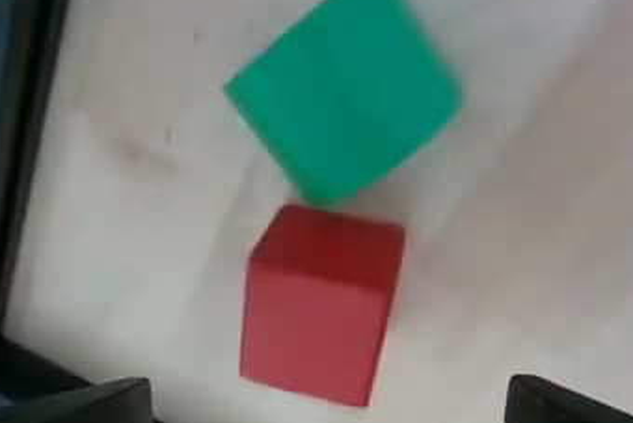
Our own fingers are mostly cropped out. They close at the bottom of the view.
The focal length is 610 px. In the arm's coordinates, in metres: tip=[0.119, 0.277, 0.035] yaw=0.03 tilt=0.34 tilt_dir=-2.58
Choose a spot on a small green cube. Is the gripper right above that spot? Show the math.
Small green cube: pixel (345, 95)
Where the gripper would land: (349, 351)
Gap right in the picture ≈ -0.006 m
Gap up in the picture ≈ 0.048 m
Picture right, in the arm's axes = (cos(yaw), sin(yaw)) = (cos(0.03), sin(0.03)) = (1.000, 0.030)
Picture up, in the arm's axes = (-sin(yaw), cos(yaw)) = (-0.030, 1.000)
Move = gap right × picture right + gap up × picture up = -0.006 × (1.000, 0.030) + 0.048 × (-0.030, 1.000) = (-0.007, 0.048) m
Target = tip + move = (0.119, 0.277) + (-0.007, 0.048) = (0.112, 0.325) m
Length of the move = √((-0.007)² + 0.048²) = 0.049 m
Lined up (within 0.02 m)? 0.049 ≥ 0.02, so no
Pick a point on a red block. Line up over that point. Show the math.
Red block: pixel (324, 269)
Where the gripper would land: (349, 351)
Gap right in the picture ≈ -0.006 m
Gap up in the picture ≈ 0.017 m
Picture right, in the arm's axes = (cos(yaw), sin(yaw)) = (cos(0.03), sin(0.03)) = (1.000, 0.030)
Picture up, in the arm's axes = (-sin(yaw), cos(yaw)) = (-0.030, 1.000)
Move = gap right × picture right + gap up × picture up = -0.006 × (1.000, 0.030) + 0.017 × (-0.030, 1.000) = (-0.007, 0.017) m
Target = tip + move = (0.119, 0.277) + (-0.007, 0.017) = (0.112, 0.294) m
Length of the move = √((-0.007)² + 0.017²) = 0.018 m
Lined up to begin with (within 0.02 m)? 0.018 < 0.02, so yes
